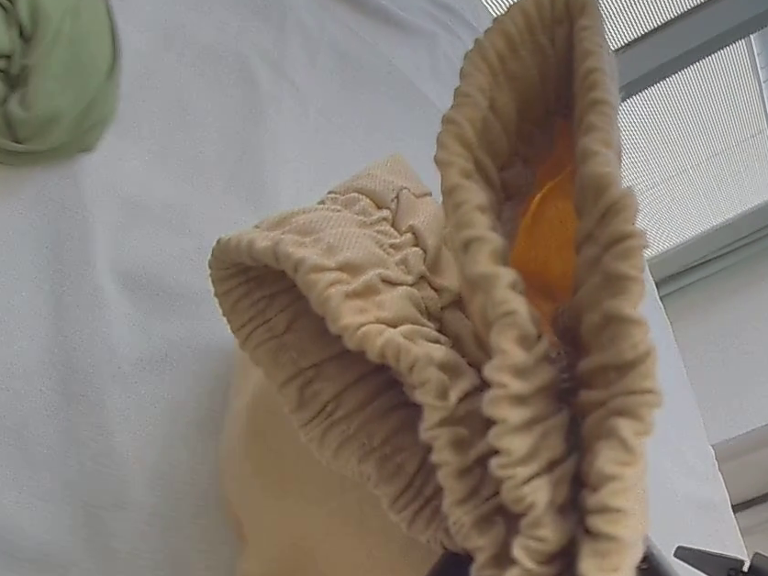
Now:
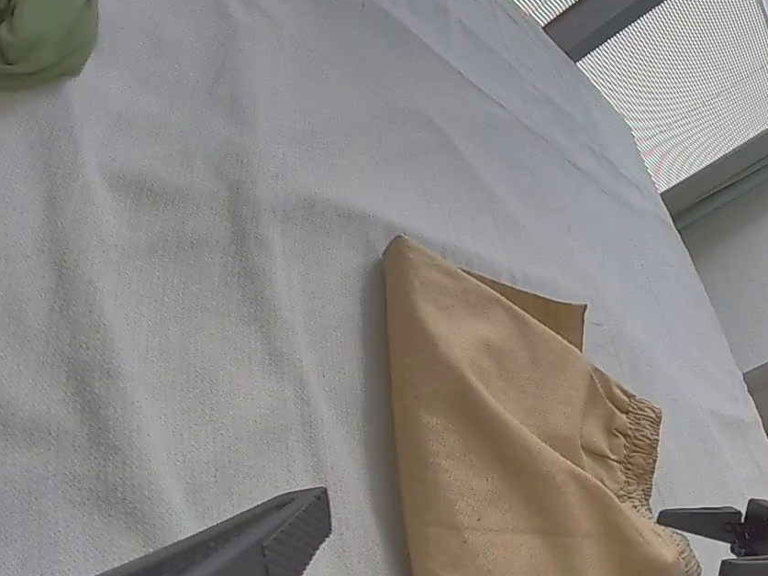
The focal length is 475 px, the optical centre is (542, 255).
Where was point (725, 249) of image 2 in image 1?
[703, 322]
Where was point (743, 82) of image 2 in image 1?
[737, 159]
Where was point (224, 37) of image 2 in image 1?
[246, 108]
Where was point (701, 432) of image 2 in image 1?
[676, 521]
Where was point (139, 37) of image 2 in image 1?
[158, 105]
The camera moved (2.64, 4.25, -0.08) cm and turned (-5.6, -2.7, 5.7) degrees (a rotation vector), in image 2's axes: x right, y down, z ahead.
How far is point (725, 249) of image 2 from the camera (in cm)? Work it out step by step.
Match in image 1: (703, 322)
Lens distortion: small
With the camera's turn undone = (703, 322) rotated by (5.6, 2.7, -5.7) degrees = (731, 258)
Disparity in y = 258 - 249 = 9 px, too small to triangulate
Estimated depth: about 207.6 cm
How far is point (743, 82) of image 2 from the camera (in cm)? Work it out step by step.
Match in image 1: (737, 159)
Lens distortion: too large to triangulate
Estimated depth: about 170.6 cm
